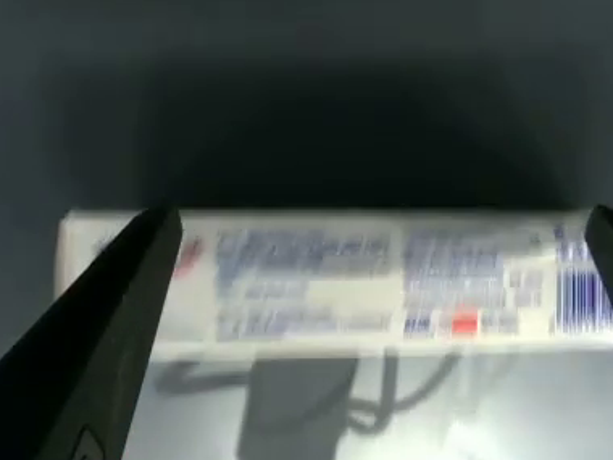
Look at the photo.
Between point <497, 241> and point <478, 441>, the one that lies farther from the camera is point <478, 441>.
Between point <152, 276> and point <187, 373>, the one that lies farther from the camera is point <187, 373>.
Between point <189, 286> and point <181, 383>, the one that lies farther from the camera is point <181, 383>.
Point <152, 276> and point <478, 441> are 163mm apart.
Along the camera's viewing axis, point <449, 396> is 216mm out.
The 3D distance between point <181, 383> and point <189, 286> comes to 78mm.
